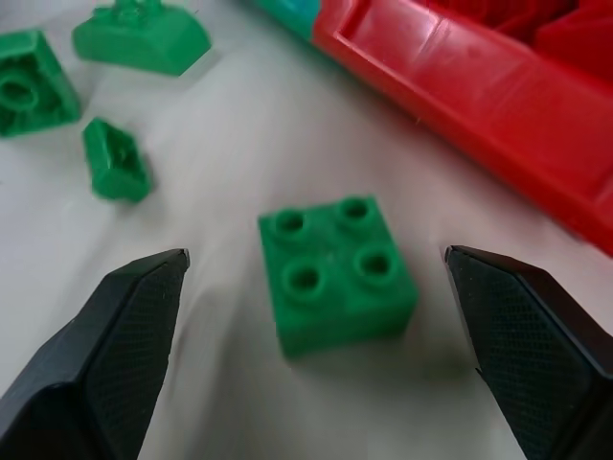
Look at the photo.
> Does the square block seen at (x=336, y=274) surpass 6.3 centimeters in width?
no
